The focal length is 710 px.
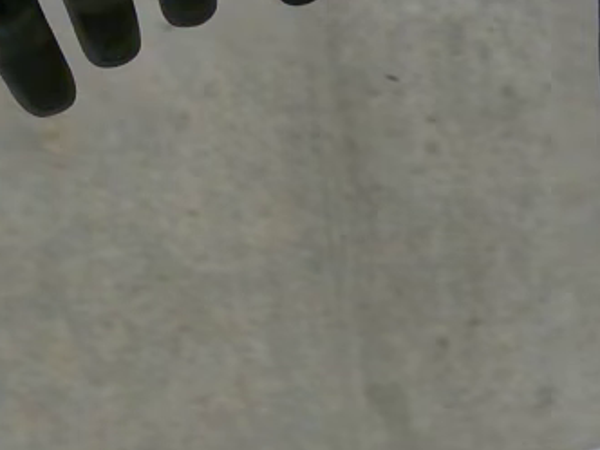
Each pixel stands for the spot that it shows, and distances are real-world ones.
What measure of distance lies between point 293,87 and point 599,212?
1.194 feet

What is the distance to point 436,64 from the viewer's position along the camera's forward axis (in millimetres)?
726

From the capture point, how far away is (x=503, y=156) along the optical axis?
744 mm

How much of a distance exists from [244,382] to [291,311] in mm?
82

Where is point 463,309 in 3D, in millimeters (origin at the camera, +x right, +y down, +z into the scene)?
(171, 89, 734)

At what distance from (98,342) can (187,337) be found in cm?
8.0

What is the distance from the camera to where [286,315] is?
2.263ft

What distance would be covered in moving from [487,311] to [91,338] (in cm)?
39.9

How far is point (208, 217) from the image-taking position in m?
0.673

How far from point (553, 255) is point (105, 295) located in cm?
46.6

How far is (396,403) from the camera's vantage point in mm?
716

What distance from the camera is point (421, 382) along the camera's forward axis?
72.3cm

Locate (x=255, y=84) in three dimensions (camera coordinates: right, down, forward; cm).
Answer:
(-4.1, -13.3, 68.3)

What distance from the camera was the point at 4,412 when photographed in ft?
2.065

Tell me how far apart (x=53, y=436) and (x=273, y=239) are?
27.1 centimetres

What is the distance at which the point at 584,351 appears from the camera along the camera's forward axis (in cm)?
76.9

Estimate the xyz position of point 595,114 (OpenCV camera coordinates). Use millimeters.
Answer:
(323, -120, 773)

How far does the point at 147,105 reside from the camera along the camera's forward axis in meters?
0.660
